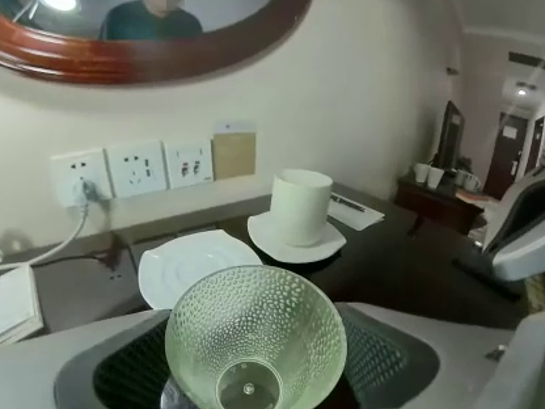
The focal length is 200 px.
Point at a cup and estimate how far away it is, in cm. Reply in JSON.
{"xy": [300, 192], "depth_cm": 24.0}
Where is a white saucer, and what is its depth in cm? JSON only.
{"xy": [172, 268], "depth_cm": 22.7}
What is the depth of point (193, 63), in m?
0.278
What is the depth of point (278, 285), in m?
0.095
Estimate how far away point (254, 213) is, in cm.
39.7
